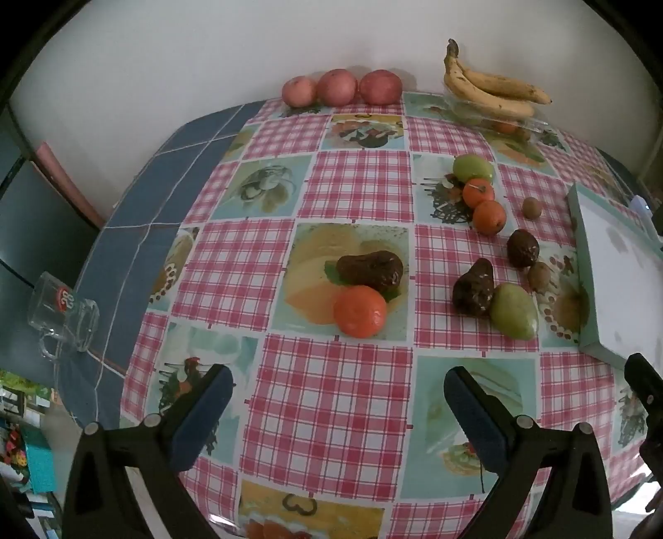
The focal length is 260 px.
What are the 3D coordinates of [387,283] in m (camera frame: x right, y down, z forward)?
(0.040, -0.006, 0.193)

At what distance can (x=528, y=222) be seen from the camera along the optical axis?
0.23 metres

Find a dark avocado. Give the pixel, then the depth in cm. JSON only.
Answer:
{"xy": [370, 270], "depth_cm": 19.6}

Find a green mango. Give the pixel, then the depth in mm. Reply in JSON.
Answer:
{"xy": [513, 312], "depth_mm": 159}

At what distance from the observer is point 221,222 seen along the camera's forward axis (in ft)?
0.92

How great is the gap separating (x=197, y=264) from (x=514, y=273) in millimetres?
337

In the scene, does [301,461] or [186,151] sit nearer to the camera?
[301,461]

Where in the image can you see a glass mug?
(61, 315)

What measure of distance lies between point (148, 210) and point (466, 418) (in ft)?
1.58

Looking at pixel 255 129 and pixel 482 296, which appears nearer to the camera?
pixel 482 296

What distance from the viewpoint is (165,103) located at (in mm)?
438

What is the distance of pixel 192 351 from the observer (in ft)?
0.70

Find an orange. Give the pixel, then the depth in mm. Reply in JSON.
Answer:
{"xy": [359, 310], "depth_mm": 182}

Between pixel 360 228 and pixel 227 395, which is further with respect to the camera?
pixel 360 228

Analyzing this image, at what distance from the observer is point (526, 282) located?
19.8 centimetres

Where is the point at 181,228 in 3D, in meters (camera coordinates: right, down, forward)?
(-0.208, -0.084, 0.291)

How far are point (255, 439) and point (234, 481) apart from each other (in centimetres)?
4.7

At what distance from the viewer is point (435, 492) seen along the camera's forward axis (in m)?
0.14

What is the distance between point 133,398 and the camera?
0.633ft

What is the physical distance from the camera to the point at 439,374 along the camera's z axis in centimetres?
17.7

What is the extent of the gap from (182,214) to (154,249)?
0.06 metres

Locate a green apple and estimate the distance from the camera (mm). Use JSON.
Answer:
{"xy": [473, 167], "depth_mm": 228}
